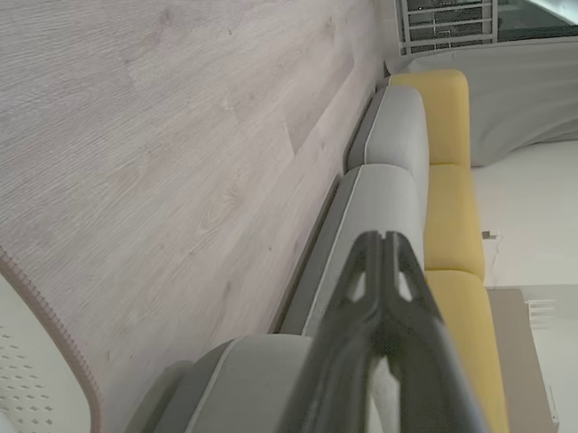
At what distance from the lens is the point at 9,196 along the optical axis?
57.1cm

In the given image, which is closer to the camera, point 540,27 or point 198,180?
point 198,180

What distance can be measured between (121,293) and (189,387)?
17.7 cm

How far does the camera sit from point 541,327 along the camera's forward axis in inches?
91.76

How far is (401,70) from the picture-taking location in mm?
3334

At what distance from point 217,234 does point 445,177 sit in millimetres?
2170

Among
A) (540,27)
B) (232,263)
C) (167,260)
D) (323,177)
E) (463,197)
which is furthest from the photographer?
(540,27)

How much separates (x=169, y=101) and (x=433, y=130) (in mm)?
2398

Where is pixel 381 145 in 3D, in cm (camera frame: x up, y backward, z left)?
(32.6, -195.8, -41.6)

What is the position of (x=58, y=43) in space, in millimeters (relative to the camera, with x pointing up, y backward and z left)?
(228, -632, 298)

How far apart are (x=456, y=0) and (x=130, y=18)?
11.111ft

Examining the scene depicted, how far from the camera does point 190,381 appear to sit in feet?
2.439

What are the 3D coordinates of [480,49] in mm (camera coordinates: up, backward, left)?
(1381, -3265, -1540)

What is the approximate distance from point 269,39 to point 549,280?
2016 mm

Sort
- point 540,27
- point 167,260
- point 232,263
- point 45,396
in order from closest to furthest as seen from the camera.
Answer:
point 45,396, point 167,260, point 232,263, point 540,27

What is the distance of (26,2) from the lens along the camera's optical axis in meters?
0.588

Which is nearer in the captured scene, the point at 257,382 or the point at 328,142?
the point at 257,382

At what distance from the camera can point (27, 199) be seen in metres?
0.590

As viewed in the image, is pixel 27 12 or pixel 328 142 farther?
pixel 328 142

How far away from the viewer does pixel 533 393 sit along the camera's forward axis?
1.726m

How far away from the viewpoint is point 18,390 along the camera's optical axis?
0.469 metres

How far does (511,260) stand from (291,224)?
171.6 centimetres

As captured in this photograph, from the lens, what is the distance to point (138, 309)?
0.765 meters
